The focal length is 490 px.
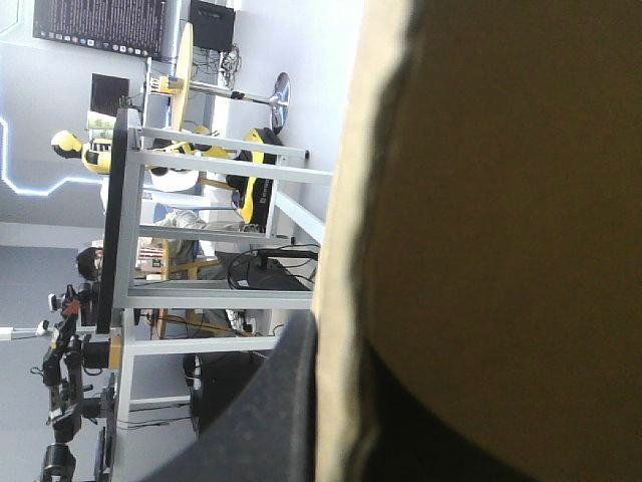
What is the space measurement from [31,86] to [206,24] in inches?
69.57

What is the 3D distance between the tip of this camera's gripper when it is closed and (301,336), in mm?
21

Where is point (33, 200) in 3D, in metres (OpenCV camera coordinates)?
(-2.862, -0.161, 5.063)

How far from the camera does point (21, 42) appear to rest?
4701 millimetres

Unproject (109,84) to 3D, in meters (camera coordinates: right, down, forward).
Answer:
(-1.950, -1.238, 4.709)

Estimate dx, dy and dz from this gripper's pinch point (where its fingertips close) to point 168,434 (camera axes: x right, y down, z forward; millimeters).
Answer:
(-830, 1182, 2665)

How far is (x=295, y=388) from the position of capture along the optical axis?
0.270 feet

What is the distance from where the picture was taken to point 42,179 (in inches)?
198.16

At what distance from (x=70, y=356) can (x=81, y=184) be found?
10.337 feet

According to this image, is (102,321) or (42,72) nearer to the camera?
(102,321)

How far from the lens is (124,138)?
211.0 centimetres

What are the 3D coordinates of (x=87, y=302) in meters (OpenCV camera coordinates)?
(-1.224, 0.463, 2.673)

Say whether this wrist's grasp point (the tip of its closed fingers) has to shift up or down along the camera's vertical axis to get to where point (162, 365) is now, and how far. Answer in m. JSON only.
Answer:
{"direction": "down", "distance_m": 0.942}

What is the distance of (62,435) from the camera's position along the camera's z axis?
2.492m

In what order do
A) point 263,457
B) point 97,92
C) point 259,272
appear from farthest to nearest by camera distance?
point 97,92, point 259,272, point 263,457

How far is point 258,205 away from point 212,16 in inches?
84.26

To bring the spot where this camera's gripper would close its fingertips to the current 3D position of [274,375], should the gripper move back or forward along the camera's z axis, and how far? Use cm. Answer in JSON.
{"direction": "back", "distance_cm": 3.3}

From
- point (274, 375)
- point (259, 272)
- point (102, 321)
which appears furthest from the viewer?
point (259, 272)

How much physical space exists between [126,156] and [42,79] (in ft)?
11.110

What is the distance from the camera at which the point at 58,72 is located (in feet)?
15.836

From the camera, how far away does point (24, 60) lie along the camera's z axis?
473.2 centimetres

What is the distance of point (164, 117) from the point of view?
4.693 m

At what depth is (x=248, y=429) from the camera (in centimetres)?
7.1

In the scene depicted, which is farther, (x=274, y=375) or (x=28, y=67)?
(x=28, y=67)

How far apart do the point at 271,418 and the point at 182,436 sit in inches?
121.02

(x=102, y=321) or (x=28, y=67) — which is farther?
(x=28, y=67)

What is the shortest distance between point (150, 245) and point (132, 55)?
198.9 cm
